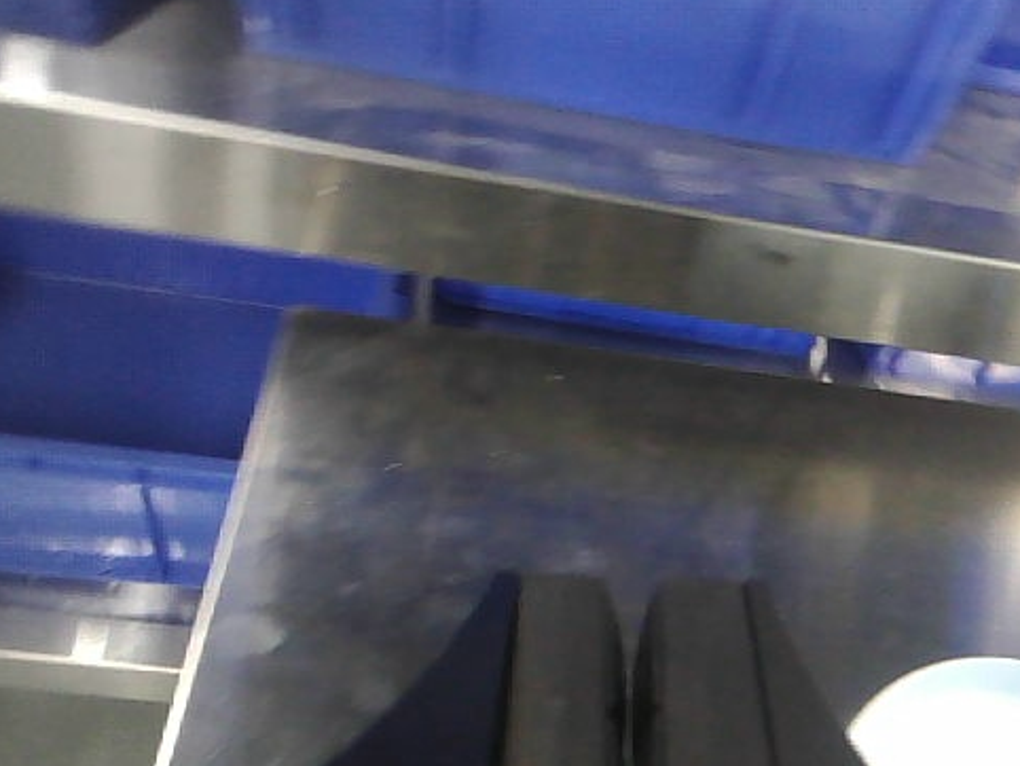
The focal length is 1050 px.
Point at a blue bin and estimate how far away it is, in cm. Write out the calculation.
Location: (845, 56)
Edges: (320, 60), (974, 60)
Size in pixels = 974 - 320 = 654 px
True size ≈ 24.8 cm
Depth = focal length × true size / size in pixels = 1050 × 24.8 / 654 = 39.8 cm
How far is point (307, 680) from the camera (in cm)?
38.1
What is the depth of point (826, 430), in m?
0.504
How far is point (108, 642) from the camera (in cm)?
79.3
